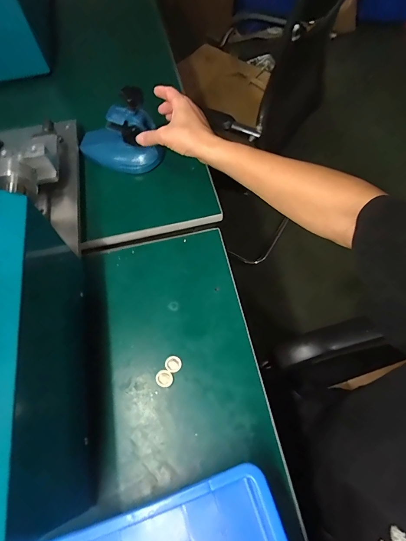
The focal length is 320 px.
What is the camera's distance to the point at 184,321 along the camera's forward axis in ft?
1.43

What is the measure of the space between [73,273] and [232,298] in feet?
0.73

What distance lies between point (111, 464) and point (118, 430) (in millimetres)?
35

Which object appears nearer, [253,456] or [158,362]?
[253,456]

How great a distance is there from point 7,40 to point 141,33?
29.68 inches

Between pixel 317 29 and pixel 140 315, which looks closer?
pixel 140 315

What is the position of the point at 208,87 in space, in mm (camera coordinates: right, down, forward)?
(18, -605, 1053)

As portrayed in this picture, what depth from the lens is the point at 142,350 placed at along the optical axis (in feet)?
1.38

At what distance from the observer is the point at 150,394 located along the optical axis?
0.40 metres

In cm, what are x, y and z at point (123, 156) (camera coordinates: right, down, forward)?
(-14.3, -20.4, 57.1)

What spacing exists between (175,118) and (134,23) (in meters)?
1.06

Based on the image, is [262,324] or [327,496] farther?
[262,324]

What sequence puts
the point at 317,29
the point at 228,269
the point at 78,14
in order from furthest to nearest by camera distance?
1. the point at 78,14
2. the point at 317,29
3. the point at 228,269

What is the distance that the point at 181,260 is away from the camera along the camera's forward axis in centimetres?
47.8

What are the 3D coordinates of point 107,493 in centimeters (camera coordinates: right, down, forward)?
(-10.6, 24.8, 35.4)

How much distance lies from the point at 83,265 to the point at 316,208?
0.32 metres

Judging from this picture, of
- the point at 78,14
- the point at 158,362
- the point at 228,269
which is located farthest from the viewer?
the point at 78,14

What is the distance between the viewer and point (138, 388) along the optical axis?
1.315 feet

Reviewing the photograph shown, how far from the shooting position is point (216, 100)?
1048 millimetres

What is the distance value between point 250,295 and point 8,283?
32.42 inches

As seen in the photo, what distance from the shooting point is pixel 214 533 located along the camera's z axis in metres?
0.32

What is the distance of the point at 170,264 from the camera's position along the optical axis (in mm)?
477

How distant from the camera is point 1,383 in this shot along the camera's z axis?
246 mm
